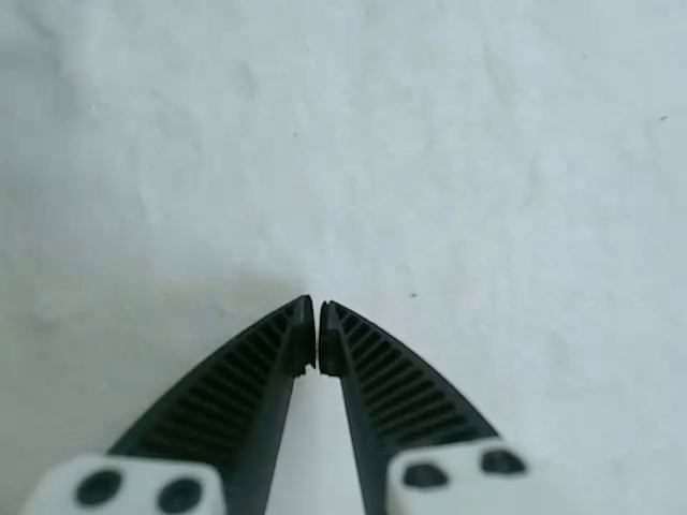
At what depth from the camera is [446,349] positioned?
16.2 cm

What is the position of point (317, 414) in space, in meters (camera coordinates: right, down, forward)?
(-0.012, 0.049, 0.150)

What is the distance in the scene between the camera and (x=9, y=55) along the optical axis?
0.445 feet

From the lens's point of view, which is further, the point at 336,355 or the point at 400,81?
the point at 400,81

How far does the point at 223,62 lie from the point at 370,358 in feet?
0.340

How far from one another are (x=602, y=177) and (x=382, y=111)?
81 mm

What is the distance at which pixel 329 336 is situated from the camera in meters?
0.119

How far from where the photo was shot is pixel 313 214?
0.153 metres

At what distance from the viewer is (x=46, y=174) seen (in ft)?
0.471

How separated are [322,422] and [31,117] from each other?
0.126 metres

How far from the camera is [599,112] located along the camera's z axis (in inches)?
6.71

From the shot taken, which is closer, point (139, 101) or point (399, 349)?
point (399, 349)

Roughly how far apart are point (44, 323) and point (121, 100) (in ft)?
0.229

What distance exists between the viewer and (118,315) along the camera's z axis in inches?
5.68

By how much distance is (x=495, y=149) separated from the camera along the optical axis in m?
0.164

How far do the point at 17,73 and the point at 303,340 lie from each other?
4.50 inches

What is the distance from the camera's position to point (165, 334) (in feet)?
0.478

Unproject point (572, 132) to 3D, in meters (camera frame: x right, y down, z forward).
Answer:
(0.075, -0.044, 0.169)

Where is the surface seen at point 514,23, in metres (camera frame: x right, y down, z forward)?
(0.053, -0.080, 0.165)

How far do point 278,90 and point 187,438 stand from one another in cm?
10.8

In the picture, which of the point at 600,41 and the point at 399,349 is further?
the point at 600,41
